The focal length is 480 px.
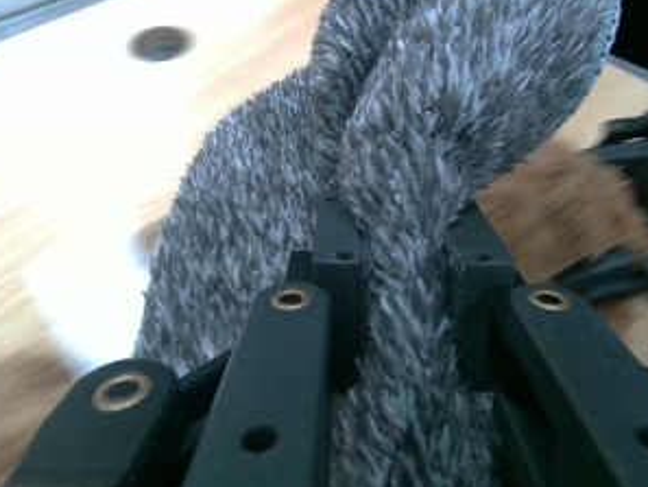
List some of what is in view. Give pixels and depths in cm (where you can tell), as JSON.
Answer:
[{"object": "grey scarf", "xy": [424, 138], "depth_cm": 9.1}, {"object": "brown bear", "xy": [555, 197]}]

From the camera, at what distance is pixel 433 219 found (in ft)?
0.294

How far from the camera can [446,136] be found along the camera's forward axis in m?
0.092

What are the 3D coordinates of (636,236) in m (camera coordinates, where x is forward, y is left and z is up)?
(0.171, -0.120, 0.002)

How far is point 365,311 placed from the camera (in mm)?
86

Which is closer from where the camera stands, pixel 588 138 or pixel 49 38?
pixel 588 138

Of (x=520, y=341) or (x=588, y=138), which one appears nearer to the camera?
(x=520, y=341)

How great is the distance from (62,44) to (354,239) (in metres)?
0.402

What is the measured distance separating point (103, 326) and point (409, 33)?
0.730ft

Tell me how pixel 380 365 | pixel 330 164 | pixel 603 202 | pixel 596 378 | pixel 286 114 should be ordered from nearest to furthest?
pixel 596 378 < pixel 380 365 < pixel 330 164 < pixel 286 114 < pixel 603 202

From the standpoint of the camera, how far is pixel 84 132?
33.5cm

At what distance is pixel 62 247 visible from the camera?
0.282m

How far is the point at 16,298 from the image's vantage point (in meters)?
0.264

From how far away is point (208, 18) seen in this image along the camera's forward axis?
41.2 cm

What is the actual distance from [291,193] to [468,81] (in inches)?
2.14

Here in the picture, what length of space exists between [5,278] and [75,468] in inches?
10.40

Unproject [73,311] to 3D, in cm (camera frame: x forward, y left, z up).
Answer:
(26.0, 13.1, -3.5)

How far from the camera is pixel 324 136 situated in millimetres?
120
